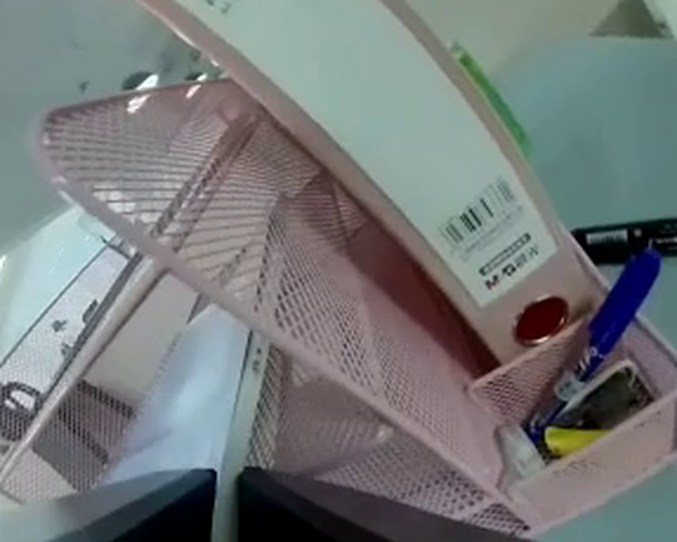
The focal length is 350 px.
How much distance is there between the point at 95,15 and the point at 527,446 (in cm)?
507.3

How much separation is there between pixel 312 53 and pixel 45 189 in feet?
14.52

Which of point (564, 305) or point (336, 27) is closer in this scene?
point (336, 27)

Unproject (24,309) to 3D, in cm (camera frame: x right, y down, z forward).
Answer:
(-486.8, 56.3, 416.7)

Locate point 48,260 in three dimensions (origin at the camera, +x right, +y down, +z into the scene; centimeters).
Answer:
(-441.4, -24.1, 431.2)

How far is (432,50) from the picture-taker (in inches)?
4.51

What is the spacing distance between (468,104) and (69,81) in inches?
199.60

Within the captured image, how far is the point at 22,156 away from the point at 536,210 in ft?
14.96

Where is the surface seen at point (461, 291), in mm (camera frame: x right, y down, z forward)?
(55, 8, 162)

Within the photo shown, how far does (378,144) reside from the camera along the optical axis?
0.13 metres

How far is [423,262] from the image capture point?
0.506 ft

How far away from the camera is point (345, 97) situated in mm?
118

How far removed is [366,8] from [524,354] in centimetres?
16.4

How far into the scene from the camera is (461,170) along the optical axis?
0.14m

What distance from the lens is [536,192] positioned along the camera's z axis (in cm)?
14.2

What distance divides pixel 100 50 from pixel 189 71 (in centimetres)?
208.8

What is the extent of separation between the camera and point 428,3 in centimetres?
52.6

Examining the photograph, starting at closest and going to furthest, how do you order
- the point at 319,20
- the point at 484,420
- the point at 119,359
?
1. the point at 319,20
2. the point at 484,420
3. the point at 119,359

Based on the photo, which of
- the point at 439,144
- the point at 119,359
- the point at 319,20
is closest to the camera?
the point at 319,20

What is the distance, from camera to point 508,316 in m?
0.17

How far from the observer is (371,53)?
0.11 m

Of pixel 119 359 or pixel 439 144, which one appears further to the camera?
pixel 119 359

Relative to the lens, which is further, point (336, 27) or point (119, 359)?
point (119, 359)
